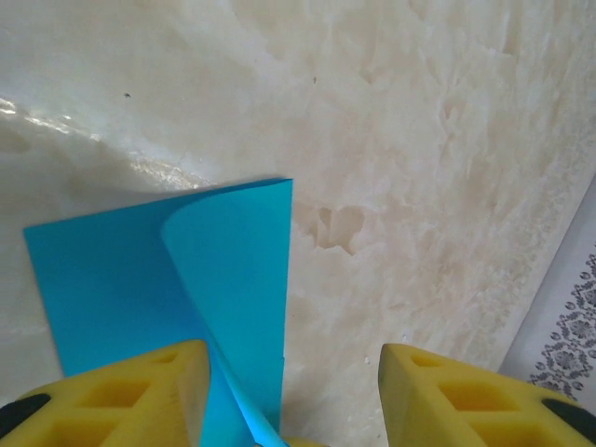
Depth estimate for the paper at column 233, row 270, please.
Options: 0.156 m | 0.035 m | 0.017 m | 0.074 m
0.156 m
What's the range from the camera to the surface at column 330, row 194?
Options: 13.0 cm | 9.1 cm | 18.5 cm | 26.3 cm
18.5 cm
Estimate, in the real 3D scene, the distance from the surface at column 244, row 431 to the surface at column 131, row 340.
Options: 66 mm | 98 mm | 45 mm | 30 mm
98 mm
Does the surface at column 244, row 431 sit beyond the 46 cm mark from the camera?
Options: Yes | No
No
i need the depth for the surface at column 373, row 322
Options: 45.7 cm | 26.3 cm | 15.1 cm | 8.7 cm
26.3 cm
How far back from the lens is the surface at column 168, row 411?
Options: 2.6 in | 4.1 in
2.6 in
